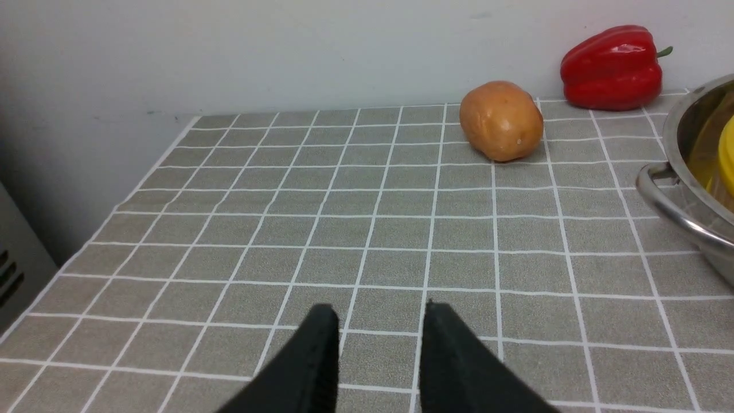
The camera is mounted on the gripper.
[INFO] the potato seen at (501, 120) distance from lens (cm): 42.9
[INFO] true distance pixel (17, 369) to pixel (34, 281) (cm): 34.6
[INFO] farther one between pixel (468, 125) and pixel (34, 281): pixel (34, 281)
